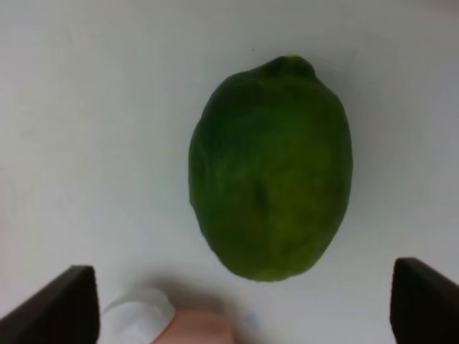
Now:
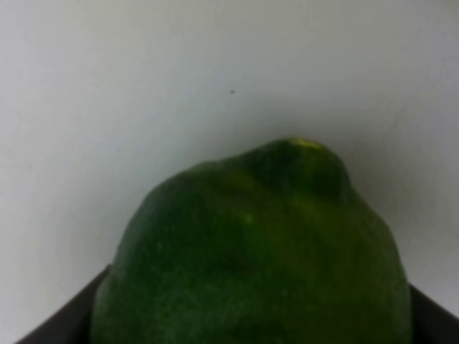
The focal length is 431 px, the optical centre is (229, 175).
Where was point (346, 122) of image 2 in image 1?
[318, 60]
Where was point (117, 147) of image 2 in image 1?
[181, 86]
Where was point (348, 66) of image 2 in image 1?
[315, 25]
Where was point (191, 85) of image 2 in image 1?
[221, 44]
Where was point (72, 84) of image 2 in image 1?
[154, 49]
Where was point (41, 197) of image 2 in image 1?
[139, 119]
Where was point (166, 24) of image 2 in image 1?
[205, 10]
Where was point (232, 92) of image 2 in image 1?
[245, 46]
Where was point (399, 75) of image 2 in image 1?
[347, 28]
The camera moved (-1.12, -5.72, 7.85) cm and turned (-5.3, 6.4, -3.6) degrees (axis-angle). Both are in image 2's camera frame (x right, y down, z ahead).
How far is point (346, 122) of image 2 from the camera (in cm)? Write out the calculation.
Match in image 1: (318, 60)
Lens distortion: small
With the camera's turn undone = (318, 60) rotated by (5.3, -6.4, 3.6) degrees = (279, 23)
Shift in y = 23 − 122 = -99 px
Pixels from centre = 23 − 175 = -152 px
Depth = (focal length × move down − pixels from centre × move ahead) / shift = (431 × (-5.72) − (-152) × 7.85) / (-99) = (-2465.32 − (-1193.2)) / (-99) = -1272.12 / (-99) = 12.8 cm
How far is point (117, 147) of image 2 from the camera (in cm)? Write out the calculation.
Match in image 1: (181, 86)
Lens distortion: small
With the camera's turn undone = (181, 86) rotated by (5.3, -6.4, 3.6) degrees = (137, 37)
Shift in y = 37 − 147 = -110 px
Pixels from centre = 37 − 175 = -138 px
Depth = (focal length × move down − pixels from centre × move ahead) / shift = (431 × (-5.72) − (-138) × 7.85) / (-110) = (-2465.32 − (-1083.3)) / (-110) = -1382.02 / (-110) = 12.6 cm
